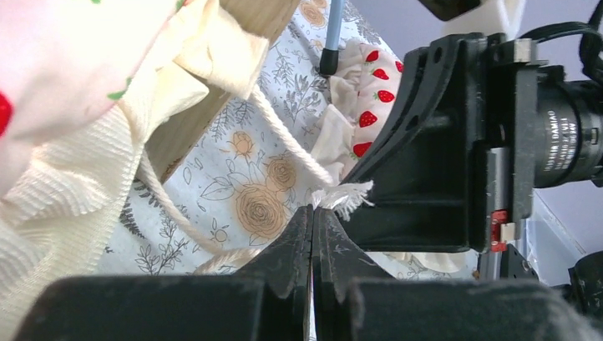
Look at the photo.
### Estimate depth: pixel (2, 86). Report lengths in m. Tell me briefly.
The camera is 0.06 m from pixel (2, 86).

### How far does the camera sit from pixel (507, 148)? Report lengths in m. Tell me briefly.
Maybe 0.15 m.

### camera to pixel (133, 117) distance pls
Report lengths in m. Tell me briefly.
Roughly 0.08 m from the viewpoint.

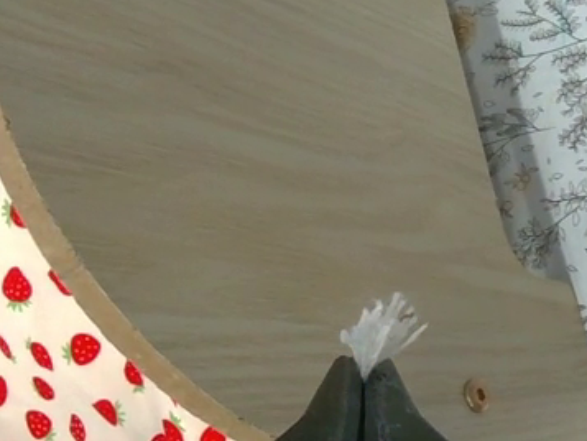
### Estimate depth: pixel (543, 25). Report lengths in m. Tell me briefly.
The camera is 0.36 m from pixel (543, 25).

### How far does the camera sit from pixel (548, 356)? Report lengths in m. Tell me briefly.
Maybe 0.28 m.

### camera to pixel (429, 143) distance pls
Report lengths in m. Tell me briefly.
Roughly 0.28 m from the viewpoint.

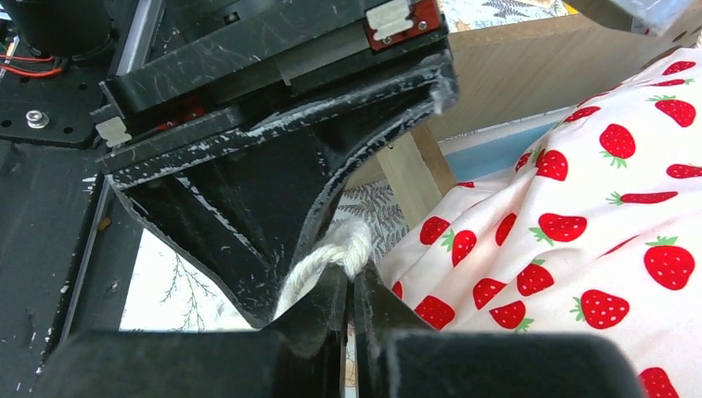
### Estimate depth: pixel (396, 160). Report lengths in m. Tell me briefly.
The camera is 0.24 m from pixel (396, 160).

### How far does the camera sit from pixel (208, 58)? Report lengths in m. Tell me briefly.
Maybe 0.10 m.

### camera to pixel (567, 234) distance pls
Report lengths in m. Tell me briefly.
Roughly 0.15 m from the viewpoint.

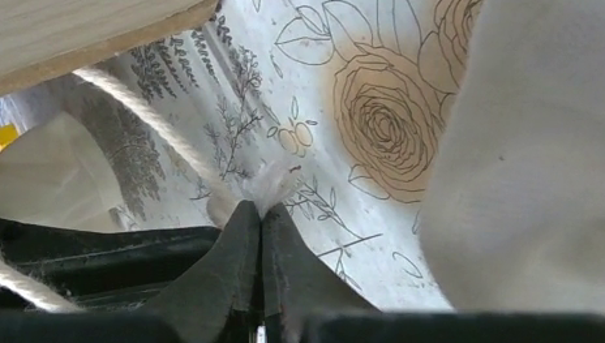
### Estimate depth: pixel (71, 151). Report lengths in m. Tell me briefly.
The camera is 0.25 m from pixel (71, 151).

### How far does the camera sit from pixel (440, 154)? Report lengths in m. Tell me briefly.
Maybe 0.09 m.

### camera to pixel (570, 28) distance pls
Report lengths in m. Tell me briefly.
Roughly 0.06 m from the viewpoint.

